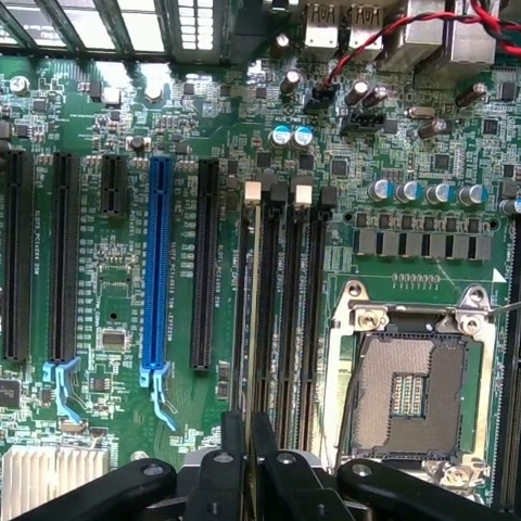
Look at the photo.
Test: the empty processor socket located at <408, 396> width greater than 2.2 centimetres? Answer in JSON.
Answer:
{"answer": true}
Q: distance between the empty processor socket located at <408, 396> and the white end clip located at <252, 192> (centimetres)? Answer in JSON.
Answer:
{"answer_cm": 11.8}
